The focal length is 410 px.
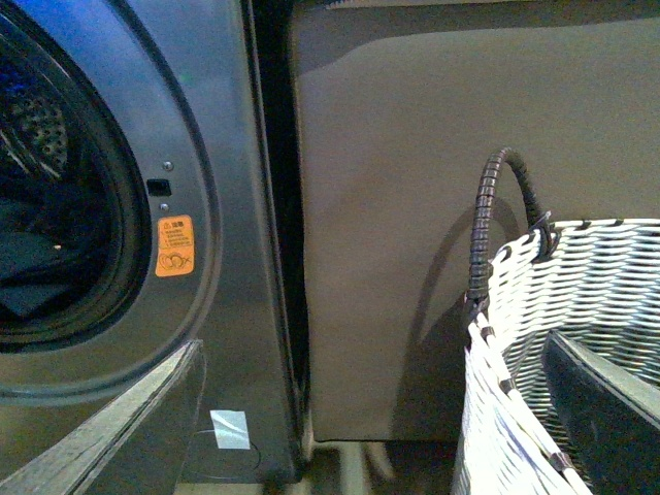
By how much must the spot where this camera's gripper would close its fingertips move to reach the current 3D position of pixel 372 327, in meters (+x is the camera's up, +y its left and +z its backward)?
(-0.057, -0.037, -0.335)

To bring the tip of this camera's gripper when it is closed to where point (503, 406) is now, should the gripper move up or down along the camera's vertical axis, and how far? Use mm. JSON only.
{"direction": "down", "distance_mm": 51}

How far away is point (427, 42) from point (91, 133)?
0.878 ft

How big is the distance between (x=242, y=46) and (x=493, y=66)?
18.3cm

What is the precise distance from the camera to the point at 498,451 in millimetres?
207

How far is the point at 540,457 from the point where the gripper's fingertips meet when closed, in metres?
0.122

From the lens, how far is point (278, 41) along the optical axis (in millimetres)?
317

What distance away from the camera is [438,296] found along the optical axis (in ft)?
1.343

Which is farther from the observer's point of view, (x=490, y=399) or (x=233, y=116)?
(x=233, y=116)

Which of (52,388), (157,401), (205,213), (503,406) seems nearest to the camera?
(157,401)

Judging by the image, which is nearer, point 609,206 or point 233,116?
point 233,116

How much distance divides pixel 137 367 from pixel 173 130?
0.277 meters

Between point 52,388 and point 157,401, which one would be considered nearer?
point 157,401

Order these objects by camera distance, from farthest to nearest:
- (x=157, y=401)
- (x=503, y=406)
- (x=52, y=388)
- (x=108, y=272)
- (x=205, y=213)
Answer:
(x=52, y=388) → (x=108, y=272) → (x=205, y=213) → (x=503, y=406) → (x=157, y=401)

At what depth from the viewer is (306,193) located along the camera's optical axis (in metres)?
0.367

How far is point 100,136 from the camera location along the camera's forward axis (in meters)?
0.322

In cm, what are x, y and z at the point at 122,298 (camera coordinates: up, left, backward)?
(-4.6, 20.9, -40.9)

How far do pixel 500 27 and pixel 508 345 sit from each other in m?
0.278

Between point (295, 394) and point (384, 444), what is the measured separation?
0.154 metres

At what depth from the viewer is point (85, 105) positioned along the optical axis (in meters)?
0.310

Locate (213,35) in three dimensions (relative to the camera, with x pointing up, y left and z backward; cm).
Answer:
(14.9, 8.0, -28.0)

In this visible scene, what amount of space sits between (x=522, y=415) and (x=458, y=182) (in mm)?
214

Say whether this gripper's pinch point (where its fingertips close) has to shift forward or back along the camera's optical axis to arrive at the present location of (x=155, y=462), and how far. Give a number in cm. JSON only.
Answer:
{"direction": "back", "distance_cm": 1.9}

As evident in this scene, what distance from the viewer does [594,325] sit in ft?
1.381

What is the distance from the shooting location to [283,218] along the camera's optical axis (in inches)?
15.04

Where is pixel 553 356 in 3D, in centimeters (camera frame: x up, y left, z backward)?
(-2.4, -5.1, -9.4)

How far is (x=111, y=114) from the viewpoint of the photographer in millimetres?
315
